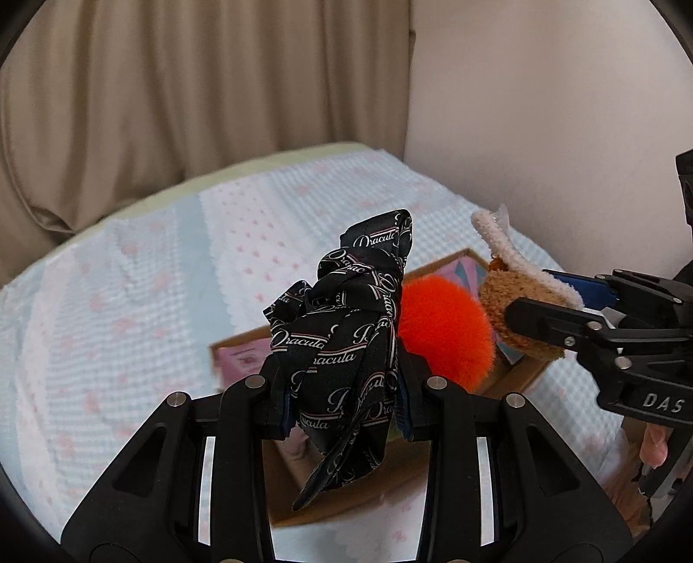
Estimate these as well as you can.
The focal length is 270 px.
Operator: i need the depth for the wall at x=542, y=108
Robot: 43.4 centimeters
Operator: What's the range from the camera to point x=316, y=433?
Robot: 7.7 centimeters
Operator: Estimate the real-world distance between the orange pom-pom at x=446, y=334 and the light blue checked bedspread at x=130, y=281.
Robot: 53.1 centimeters
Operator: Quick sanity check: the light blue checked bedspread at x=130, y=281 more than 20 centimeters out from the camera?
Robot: yes
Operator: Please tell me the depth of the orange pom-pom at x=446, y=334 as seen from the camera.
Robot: 10.8 centimeters
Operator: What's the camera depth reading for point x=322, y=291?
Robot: 10.6 centimeters
